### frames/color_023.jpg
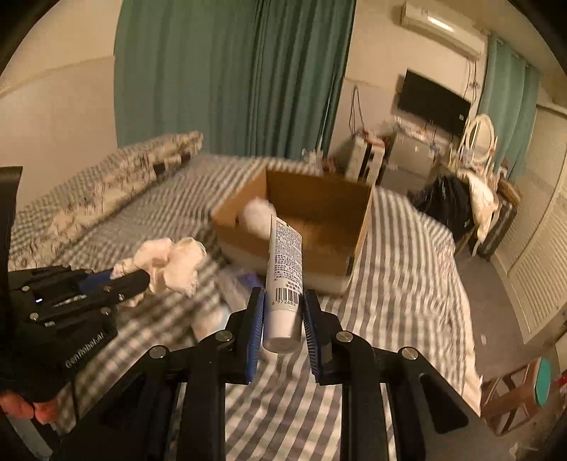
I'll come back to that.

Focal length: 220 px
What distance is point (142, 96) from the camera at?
0.806 meters
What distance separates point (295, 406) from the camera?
0.156 meters
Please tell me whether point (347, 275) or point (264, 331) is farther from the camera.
Point (347, 275)
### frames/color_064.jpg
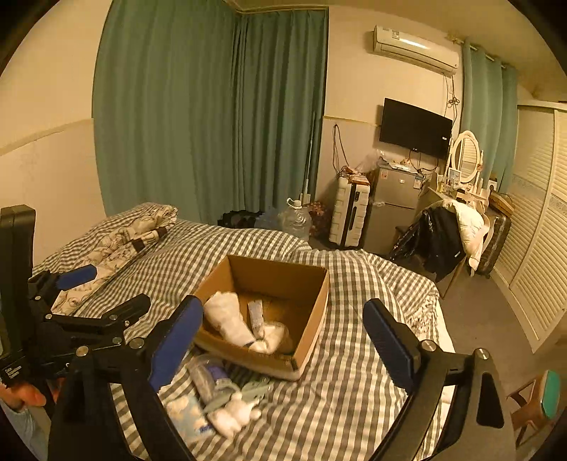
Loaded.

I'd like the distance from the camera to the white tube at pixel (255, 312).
0.384 meters
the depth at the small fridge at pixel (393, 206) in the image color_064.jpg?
1.676 meters
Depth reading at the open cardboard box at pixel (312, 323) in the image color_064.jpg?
0.303 meters
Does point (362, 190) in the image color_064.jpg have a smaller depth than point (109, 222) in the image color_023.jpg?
No
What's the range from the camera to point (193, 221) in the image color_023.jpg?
0.426 meters
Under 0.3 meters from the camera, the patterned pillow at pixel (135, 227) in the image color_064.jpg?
No
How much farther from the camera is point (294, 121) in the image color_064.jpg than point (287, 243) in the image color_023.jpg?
1.836 meters
